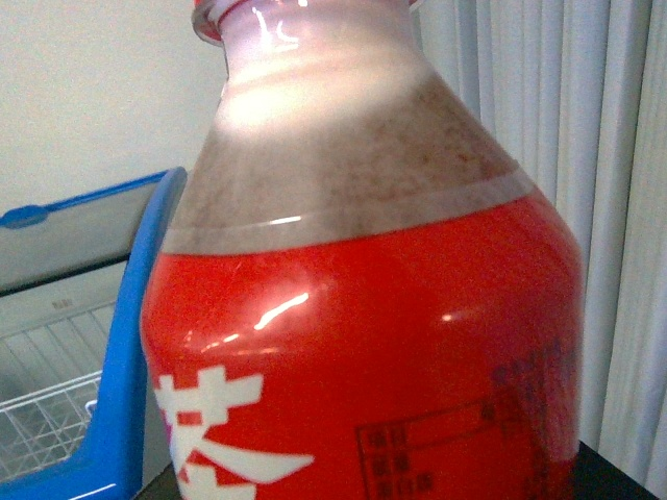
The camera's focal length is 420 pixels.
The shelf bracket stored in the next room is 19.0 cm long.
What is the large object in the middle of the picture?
It is a plastic drink bottle with a red label.
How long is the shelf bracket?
19.0 cm
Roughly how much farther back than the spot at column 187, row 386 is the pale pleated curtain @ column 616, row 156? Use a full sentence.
The depth gap between the spot at column 187, row 386 and the farther pale pleated curtain @ column 616, row 156 is 0.279 m.
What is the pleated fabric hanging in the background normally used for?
It is normally used to cover a window or screen off a space.
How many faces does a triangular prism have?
Five
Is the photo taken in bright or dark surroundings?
Bright surroundings
